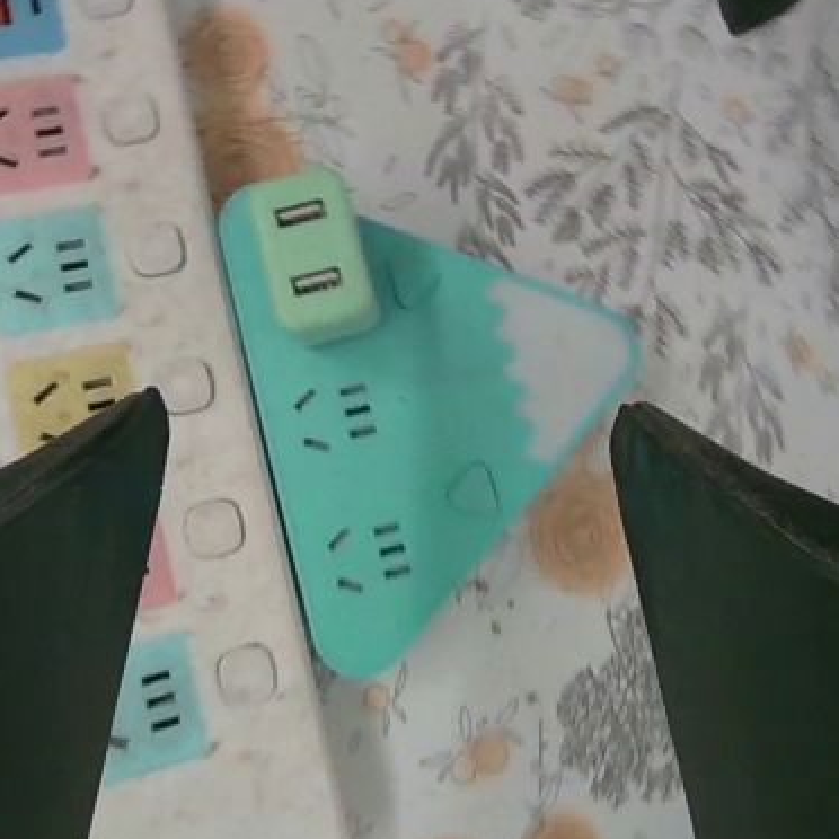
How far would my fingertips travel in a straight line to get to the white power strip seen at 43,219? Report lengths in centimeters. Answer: 15.7 centimeters
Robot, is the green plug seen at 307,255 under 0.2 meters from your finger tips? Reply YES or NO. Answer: YES
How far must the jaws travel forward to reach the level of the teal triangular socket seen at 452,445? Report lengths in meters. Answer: 0.058 meters
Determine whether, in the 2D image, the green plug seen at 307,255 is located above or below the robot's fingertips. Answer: above
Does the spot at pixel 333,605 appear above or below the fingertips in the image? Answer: below
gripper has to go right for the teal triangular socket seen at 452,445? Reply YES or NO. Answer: YES
